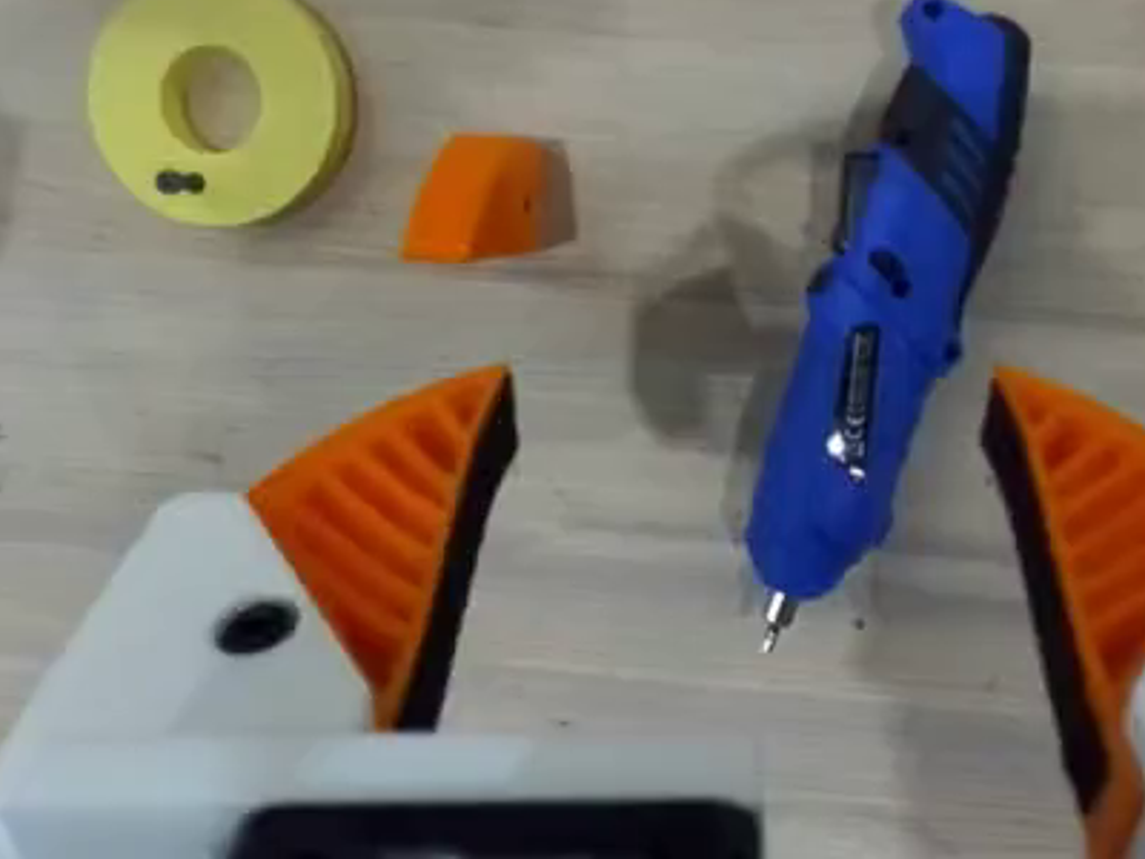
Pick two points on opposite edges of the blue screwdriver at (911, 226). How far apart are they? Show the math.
True size ≈ 20.0 cm
Opposite edges: (805, 600), (972, 13)
Apparent size = √((972 - 805)² + (600 - 13)²) = 610 px
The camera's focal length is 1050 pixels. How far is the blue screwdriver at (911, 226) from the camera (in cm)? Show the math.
Depth = focal length · true size / apparent size = 1050 · 20.0 / 610 = 34.4 cm
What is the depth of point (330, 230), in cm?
38.7
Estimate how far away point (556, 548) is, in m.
0.397
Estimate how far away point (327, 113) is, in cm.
36.6
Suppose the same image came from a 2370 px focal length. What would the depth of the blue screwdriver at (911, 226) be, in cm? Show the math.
Depth = focal length · true size / apparent size = 2370 · 20.0 / 610 = 77.7 cm
